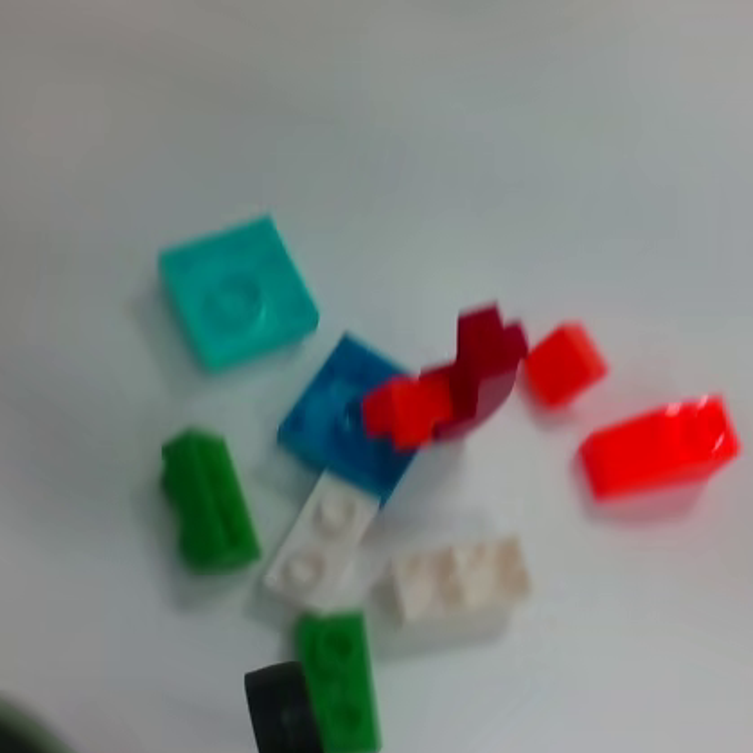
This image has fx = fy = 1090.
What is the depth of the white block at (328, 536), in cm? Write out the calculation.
True size ≈ 3.1 cm
Edge pixels: (292, 603), (355, 487)
Apparent size = √((355 - 292)² + (603 - 487)²) = 132 px
Distance = focal length × true size / apparent size = 1090 × 3.1 / 132 = 25.6 cm
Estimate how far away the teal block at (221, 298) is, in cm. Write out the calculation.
True size ≈ 3.3 cm
Edge pixels: (178, 316), (297, 269)
Apparent size = √((297 - 178)² + (316 - 269)²) = 128 px
Distance = focal length × true size / apparent size = 1090 × 3.3 / 128 = 28.1 cm
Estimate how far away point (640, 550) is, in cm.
27.4
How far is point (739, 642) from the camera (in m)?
0.27
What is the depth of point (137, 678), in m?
0.25
